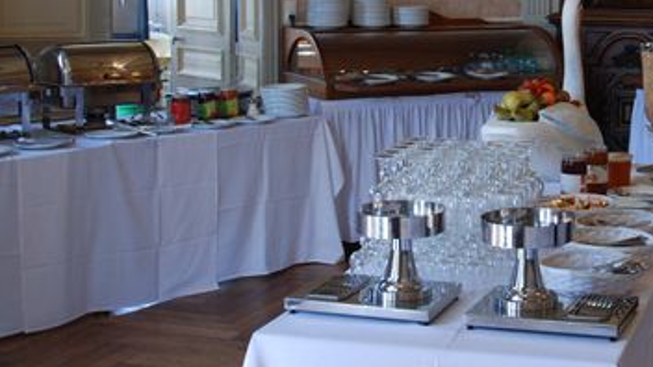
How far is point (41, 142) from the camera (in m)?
4.547
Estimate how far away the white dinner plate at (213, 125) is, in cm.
520.7
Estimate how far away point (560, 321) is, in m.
2.344
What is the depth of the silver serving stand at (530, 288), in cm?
241.2
